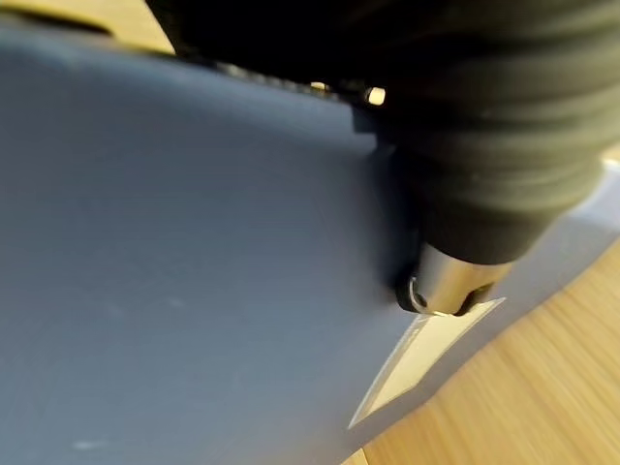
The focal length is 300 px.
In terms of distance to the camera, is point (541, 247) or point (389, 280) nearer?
point (389, 280)

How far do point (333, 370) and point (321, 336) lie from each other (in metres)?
0.034

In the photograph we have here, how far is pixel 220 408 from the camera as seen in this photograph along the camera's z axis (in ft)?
0.389

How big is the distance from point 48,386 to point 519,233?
0.132 meters

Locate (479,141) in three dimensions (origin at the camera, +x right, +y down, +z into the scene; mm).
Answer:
(33, -22, 63)

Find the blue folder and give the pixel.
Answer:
(174,292)

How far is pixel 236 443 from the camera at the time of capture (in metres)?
0.150

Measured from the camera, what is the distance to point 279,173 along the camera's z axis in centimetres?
7.2

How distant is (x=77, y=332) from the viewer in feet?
0.239

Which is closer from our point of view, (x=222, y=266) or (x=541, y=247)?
(x=222, y=266)

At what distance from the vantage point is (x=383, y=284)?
12.6cm

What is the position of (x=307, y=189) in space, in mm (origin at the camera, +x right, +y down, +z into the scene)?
(-2, -16, 81)

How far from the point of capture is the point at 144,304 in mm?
68

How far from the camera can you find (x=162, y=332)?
0.075 m

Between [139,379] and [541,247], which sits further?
[541,247]

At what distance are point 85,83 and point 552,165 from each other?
0.090 metres

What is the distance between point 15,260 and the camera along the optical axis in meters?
0.060

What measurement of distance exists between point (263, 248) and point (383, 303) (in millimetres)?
74
